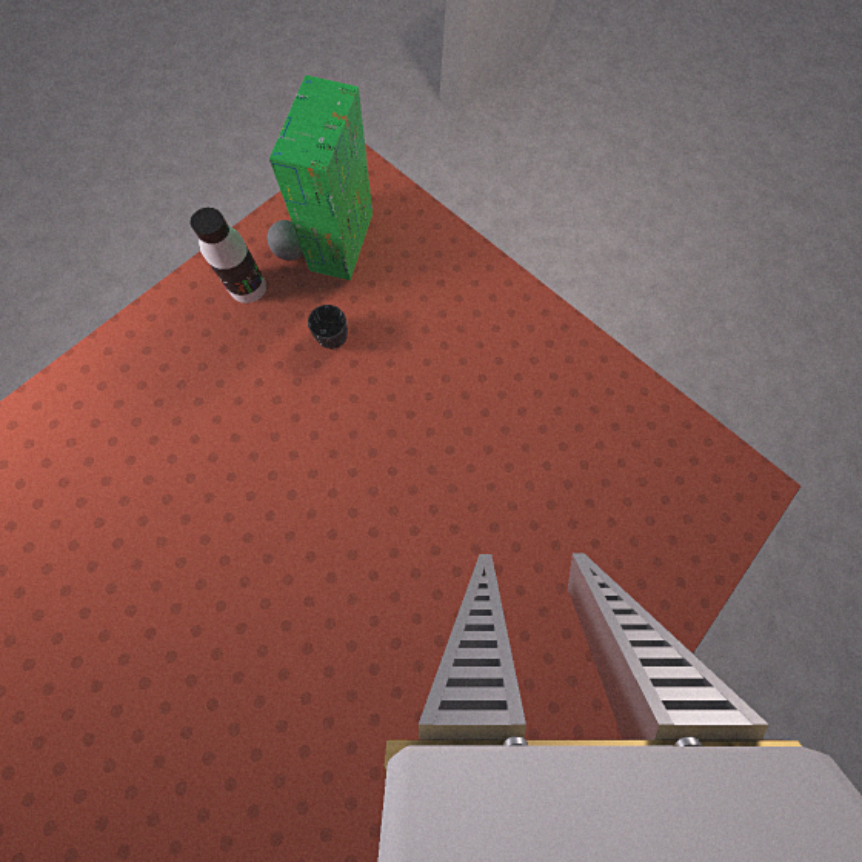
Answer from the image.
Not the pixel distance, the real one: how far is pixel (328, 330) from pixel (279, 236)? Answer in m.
approximately 0.113 m
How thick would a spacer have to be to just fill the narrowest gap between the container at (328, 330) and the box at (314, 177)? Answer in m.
approximately 0.053 m
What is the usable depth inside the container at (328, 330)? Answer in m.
approximately 0.027 m
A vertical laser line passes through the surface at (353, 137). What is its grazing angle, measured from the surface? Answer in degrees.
approximately 0 degrees
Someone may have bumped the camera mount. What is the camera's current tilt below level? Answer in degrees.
approximately 74 degrees
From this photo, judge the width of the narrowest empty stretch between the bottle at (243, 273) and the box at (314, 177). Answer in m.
approximately 0.052 m
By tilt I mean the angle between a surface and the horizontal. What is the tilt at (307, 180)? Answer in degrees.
approximately 90 degrees
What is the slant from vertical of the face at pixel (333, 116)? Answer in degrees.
approximately 90 degrees
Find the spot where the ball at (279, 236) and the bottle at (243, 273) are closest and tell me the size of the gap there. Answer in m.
approximately 0.024 m
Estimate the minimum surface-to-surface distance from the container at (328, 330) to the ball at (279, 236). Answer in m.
approximately 0.078 m
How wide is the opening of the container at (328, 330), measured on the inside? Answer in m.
approximately 0.038 m
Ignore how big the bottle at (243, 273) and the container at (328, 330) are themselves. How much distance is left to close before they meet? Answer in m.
approximately 0.075 m
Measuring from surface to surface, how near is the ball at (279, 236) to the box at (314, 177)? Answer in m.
approximately 0.006 m
